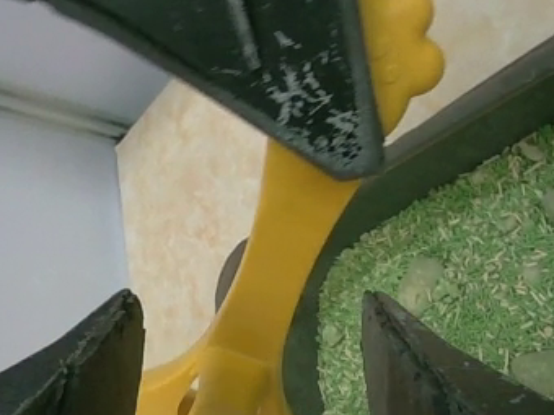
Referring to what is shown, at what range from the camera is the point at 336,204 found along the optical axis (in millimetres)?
157

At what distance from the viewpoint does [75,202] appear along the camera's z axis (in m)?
0.826

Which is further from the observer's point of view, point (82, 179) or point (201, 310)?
point (82, 179)

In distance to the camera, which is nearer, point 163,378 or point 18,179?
point 163,378

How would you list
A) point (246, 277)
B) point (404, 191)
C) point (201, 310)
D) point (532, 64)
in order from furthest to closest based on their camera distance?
point (201, 310), point (404, 191), point (532, 64), point (246, 277)

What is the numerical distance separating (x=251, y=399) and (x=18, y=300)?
2.006 feet

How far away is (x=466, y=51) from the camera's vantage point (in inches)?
17.60

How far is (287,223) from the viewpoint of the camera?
15.9cm

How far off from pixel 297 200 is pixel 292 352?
330mm

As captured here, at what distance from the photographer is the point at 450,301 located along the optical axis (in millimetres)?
375

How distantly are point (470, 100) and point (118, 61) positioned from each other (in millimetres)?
585

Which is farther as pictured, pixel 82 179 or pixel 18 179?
pixel 82 179

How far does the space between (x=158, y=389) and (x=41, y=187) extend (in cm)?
68.4

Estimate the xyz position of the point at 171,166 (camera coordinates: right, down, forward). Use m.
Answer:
(-0.124, -0.047, 0.746)

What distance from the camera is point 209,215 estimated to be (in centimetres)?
66.3

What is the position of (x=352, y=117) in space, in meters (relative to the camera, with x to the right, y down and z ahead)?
(0.016, -0.019, 0.139)

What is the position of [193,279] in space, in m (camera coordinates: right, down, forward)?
(-0.089, 0.076, 0.667)

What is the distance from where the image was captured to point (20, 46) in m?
0.756

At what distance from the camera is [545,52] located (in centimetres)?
30.5

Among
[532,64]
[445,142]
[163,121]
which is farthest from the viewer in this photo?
[163,121]

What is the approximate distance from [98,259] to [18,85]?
24.7cm

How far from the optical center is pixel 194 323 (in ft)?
2.132

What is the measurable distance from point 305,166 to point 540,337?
0.777ft
